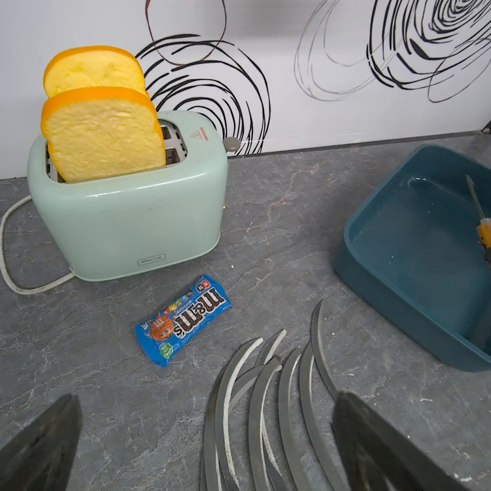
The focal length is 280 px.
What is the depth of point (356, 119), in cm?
60.4
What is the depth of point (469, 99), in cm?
62.1
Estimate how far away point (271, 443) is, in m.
0.31
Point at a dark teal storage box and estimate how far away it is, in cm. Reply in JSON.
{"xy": [408, 258], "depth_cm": 44.5}
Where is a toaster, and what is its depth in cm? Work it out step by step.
Position in the image: (130, 224)
Edge pixels: (40, 214), (226, 177)
Size in pixels = sqrt((226 - 40)**2 + (214 - 177)**2) = 190 px
True size ~ 20.4 cm
Depth = focal length * true size / size in pixels = 280 * 20.4 / 190 = 30.1 cm
